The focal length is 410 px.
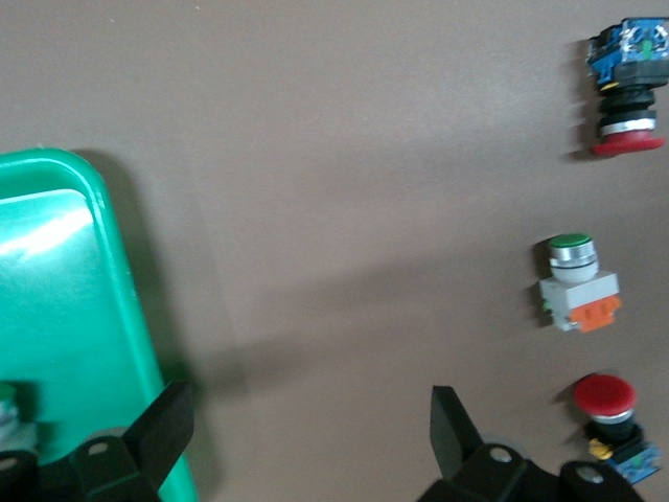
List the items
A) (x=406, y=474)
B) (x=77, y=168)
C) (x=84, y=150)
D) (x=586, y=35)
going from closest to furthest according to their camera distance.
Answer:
(x=77, y=168) < (x=84, y=150) < (x=586, y=35) < (x=406, y=474)

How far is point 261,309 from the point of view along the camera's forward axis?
0.883 feet

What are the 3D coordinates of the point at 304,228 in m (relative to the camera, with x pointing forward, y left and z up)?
(0.264, 0.021, 0.018)

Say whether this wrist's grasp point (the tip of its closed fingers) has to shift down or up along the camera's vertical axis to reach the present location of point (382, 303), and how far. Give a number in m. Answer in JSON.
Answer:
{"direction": "up", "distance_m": 0.029}

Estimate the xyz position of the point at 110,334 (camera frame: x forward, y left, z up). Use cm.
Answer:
(25.8, 14.6, -5.0)

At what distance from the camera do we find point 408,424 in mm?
298

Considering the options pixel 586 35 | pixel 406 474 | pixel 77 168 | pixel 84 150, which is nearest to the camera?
pixel 77 168

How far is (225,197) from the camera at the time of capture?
25.4 centimetres

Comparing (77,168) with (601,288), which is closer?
(77,168)

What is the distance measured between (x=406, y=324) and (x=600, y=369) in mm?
165

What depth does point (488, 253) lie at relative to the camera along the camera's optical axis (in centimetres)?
28.4

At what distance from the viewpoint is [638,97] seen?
0.812 feet

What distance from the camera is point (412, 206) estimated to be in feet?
0.889

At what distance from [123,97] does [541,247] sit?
291mm

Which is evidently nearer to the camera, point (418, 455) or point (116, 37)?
point (116, 37)

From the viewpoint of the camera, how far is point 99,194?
8.62 inches

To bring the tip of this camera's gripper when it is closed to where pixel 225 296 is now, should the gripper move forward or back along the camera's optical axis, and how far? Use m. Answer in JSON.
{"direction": "forward", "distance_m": 0.100}

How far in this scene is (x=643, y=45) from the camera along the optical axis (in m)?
0.244

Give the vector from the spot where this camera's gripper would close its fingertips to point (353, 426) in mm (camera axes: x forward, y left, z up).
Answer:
(129, -22, -61)

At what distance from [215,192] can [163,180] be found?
3.2cm

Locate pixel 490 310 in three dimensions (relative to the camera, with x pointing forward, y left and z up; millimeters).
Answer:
(292, -110, -39)

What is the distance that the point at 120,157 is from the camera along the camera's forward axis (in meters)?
0.241

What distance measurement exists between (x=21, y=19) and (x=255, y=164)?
5.80 inches

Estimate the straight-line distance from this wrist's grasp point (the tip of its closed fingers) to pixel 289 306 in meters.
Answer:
0.113

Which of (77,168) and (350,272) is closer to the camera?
(77,168)

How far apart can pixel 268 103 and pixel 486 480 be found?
0.742ft

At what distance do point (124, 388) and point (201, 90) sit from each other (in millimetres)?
197
